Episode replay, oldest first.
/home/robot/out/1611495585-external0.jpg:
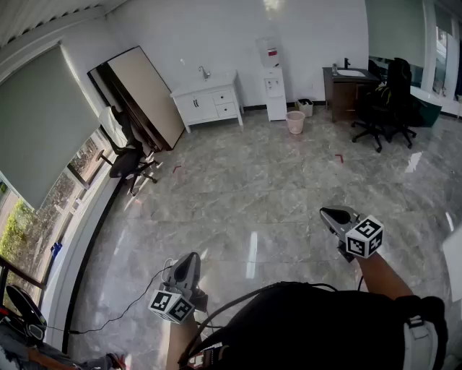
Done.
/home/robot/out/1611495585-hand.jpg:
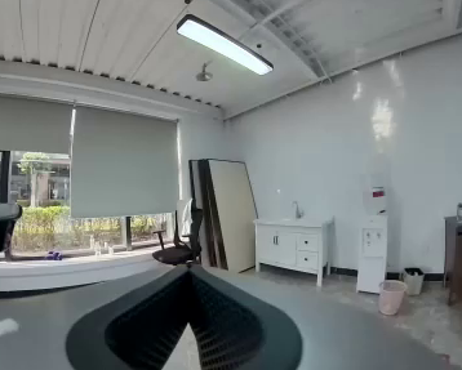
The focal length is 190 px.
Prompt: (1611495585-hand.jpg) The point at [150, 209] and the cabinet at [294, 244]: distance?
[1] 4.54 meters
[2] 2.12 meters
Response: 2

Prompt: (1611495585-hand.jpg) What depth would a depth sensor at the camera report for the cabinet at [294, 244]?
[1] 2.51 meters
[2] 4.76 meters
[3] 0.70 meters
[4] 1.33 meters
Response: 1

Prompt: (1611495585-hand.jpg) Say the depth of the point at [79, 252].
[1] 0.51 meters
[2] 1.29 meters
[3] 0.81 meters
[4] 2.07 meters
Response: 4

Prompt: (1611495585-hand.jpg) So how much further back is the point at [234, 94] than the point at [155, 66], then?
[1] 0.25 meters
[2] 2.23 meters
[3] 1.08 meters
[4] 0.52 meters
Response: 3

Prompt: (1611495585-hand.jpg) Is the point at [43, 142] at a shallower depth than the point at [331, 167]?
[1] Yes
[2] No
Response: 1

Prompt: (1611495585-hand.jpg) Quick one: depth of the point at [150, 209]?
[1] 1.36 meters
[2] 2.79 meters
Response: 2

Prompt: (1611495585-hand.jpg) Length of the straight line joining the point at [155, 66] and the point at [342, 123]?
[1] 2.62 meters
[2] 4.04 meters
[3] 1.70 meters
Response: 1

